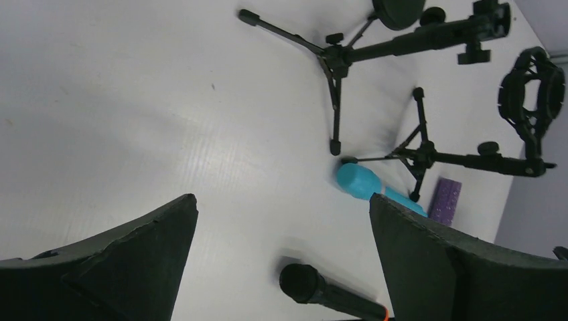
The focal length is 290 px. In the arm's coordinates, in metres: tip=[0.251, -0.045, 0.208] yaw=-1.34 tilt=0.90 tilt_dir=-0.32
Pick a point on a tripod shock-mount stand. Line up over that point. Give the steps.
Tripod shock-mount stand: pixel (439, 35)
Spot straight below the gripper: (187, 157)
Error right in the picture: about 0.166 m
Error up in the picture: about 0.112 m
Picture right, in the arm's axes = (cos(yaw), sin(yaw)) = (cos(-1.34), sin(-1.34)) = (0.229, -0.973)
Picture up, in the arm's axes = (-sin(yaw), cos(yaw)) = (0.973, 0.229)
Move = error right * picture right + error up * picture up = 0.166 * (0.229, -0.973) + 0.112 * (0.973, 0.229) = (0.147, -0.136) m
Target = tip + move = (0.251, -0.045) + (0.147, -0.136) = (0.398, -0.181) m
Length of the move = sqrt(0.147^2 + (-0.136)^2) = 0.200 m
Lined up before the move (within 0.02 m)? 0.200 >= 0.02, so no
